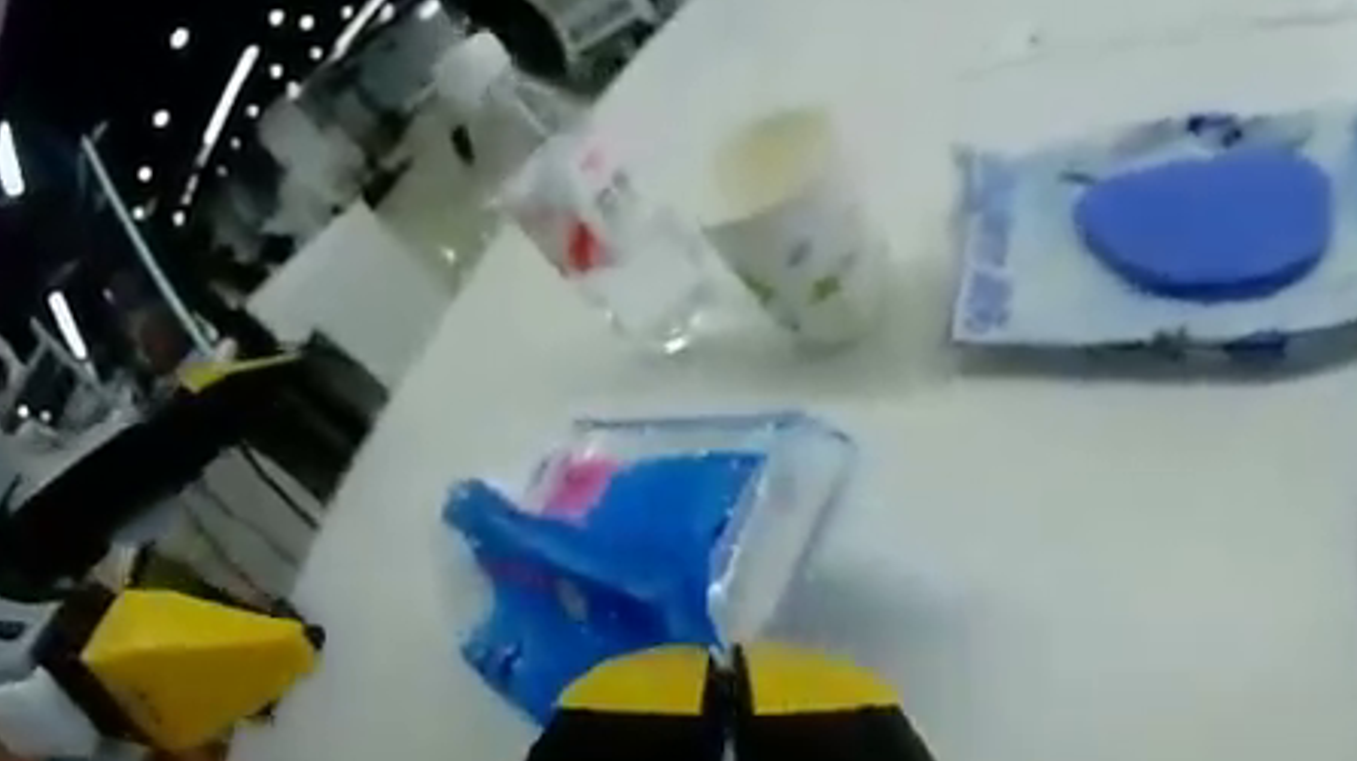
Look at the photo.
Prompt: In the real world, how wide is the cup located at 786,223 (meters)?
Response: 0.052 meters

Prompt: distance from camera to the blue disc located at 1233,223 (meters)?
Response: 0.171 meters

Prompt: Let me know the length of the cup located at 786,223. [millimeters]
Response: 94 millimeters

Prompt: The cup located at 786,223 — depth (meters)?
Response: 0.211 meters

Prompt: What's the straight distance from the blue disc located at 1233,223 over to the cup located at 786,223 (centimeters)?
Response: 16.3 centimeters

